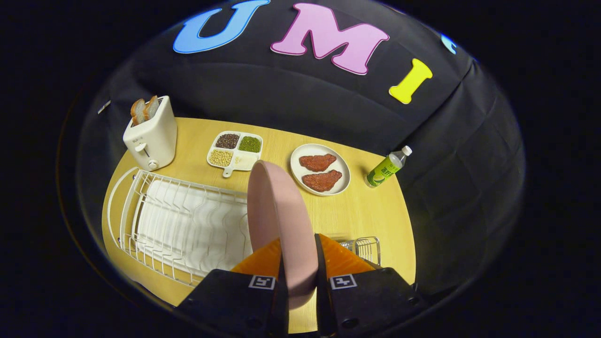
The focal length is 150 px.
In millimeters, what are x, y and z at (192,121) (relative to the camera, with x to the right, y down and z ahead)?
(-427, -236, 439)

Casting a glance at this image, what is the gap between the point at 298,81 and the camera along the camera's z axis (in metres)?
0.445

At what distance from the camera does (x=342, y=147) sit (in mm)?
599

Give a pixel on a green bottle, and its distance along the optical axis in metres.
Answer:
(385, 169), 0.444 metres

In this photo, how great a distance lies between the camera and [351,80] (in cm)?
44.7

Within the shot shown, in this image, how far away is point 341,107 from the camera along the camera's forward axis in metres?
0.566

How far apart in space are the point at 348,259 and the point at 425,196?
943 millimetres

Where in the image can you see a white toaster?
(151, 135)

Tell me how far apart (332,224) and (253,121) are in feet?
1.737

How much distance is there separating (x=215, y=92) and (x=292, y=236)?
60.2cm

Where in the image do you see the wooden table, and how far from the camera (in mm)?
(366, 211), 451 mm

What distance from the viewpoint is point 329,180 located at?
1.487 ft

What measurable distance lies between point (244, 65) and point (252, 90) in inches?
4.75

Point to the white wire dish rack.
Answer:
(178, 220)

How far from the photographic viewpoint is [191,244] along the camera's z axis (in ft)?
0.761

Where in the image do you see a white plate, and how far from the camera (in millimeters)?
(320, 170), 473 millimeters

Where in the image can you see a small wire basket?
(365, 247)

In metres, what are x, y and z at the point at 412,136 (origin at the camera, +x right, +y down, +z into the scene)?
(0.695, -0.285, 0.779)

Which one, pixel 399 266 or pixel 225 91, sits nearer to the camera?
pixel 399 266

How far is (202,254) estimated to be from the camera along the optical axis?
0.229 m

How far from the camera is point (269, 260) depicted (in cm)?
9.0

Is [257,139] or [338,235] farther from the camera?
[257,139]
